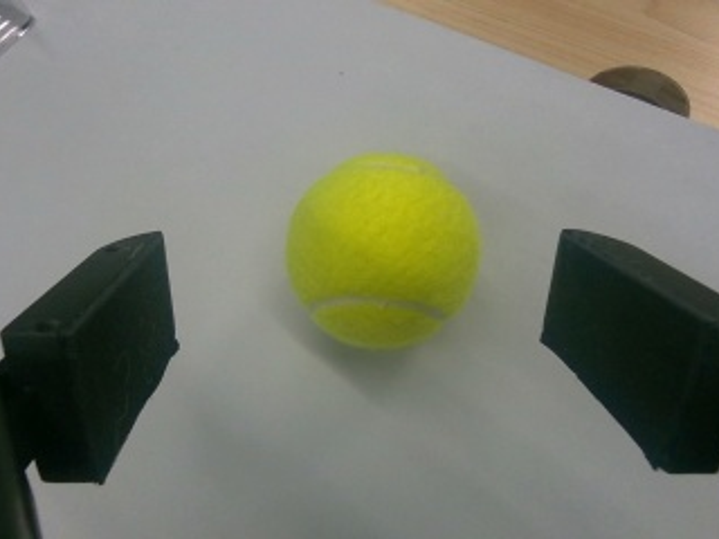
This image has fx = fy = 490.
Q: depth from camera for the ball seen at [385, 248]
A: 0.142 m
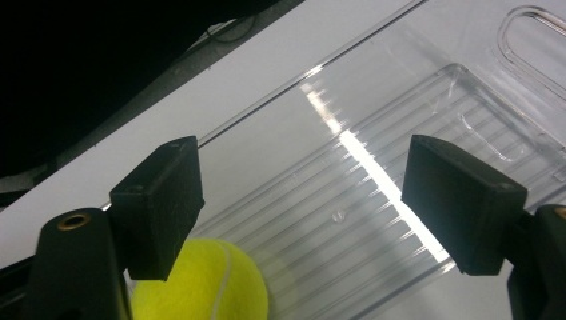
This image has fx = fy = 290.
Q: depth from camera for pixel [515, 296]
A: 0.064 m
